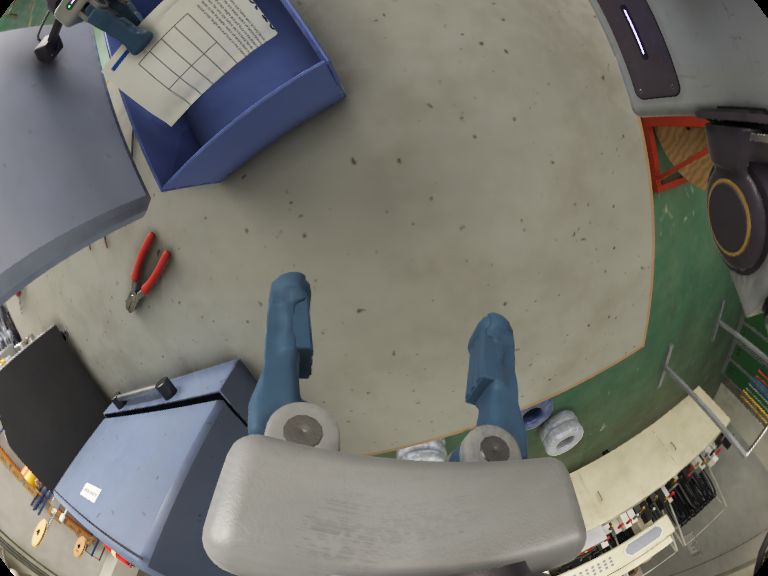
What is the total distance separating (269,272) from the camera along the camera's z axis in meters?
0.350

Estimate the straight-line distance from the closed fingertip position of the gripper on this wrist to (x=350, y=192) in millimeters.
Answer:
230

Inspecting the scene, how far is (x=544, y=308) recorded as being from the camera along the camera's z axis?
377mm

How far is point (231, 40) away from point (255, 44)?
25 mm

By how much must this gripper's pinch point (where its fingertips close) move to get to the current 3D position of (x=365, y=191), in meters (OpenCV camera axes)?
(-0.026, -0.122, 0.191)

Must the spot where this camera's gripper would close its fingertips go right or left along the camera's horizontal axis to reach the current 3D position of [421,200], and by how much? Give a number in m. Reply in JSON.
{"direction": "right", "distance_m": 0.039}

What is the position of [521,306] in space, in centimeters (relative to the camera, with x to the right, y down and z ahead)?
(19.8, 2.7, 37.4)

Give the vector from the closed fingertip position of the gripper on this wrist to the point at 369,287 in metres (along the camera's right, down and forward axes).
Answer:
(-0.023, -0.012, 0.238)

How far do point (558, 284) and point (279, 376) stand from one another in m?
0.408

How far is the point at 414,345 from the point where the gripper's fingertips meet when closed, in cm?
28.5

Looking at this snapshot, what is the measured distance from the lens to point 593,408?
158.0 cm

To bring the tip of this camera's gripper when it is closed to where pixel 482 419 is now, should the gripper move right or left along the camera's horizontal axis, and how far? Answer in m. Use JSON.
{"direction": "right", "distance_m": 0.028}

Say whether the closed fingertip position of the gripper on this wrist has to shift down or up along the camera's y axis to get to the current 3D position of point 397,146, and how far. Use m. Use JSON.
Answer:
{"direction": "up", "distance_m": 0.171}

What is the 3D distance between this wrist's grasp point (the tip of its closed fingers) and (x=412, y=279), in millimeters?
237

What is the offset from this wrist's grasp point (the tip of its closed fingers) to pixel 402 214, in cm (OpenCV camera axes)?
(1.7, -9.7, 20.2)

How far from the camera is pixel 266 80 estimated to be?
251mm

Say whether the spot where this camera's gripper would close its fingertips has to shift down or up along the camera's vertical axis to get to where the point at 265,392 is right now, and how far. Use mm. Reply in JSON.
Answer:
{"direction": "down", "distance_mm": 16}

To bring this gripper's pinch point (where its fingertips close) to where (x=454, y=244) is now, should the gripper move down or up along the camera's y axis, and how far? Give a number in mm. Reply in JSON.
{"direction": "up", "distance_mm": 65}

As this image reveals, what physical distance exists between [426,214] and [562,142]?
21.3 cm

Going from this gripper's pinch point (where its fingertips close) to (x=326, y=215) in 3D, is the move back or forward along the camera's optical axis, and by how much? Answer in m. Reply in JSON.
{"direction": "forward", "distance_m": 0.201}
